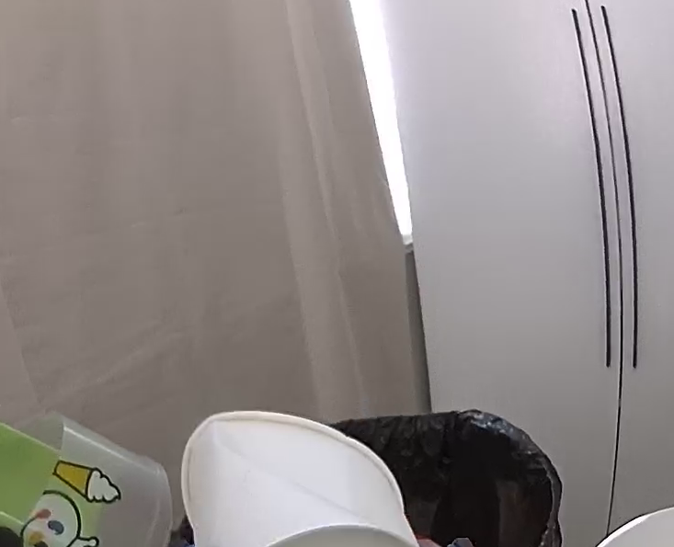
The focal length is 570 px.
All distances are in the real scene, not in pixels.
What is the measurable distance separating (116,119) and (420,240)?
84.1cm

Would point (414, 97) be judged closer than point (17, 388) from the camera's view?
No

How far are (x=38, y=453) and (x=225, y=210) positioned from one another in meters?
0.692

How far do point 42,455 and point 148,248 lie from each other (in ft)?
1.867

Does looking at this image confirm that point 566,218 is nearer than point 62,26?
No

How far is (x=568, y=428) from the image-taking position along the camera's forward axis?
1.258m

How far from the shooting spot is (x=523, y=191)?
1.207m

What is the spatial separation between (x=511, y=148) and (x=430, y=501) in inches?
37.63

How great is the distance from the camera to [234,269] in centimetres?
87.0

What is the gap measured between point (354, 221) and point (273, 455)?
1067 mm

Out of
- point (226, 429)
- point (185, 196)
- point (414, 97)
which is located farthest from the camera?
point (414, 97)

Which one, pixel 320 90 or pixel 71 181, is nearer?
pixel 71 181

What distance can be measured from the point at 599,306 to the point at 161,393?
932 millimetres

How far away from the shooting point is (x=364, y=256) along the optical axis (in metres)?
1.209

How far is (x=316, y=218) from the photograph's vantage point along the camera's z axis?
1043mm

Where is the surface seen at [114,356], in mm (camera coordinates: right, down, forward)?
(-283, 97, 677)

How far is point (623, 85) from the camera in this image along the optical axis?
3.379 feet

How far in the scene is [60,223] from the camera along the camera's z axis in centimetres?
62.4

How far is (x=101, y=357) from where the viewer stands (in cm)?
65.8

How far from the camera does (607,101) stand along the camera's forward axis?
1058mm

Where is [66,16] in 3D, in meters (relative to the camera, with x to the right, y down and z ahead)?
(-0.338, -0.360, 0.631)

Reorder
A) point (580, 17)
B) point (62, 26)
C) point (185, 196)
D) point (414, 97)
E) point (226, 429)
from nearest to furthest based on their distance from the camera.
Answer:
1. point (226, 429)
2. point (62, 26)
3. point (185, 196)
4. point (580, 17)
5. point (414, 97)

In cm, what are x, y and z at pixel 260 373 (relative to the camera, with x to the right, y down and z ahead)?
(-12.4, 16.2, 90.6)
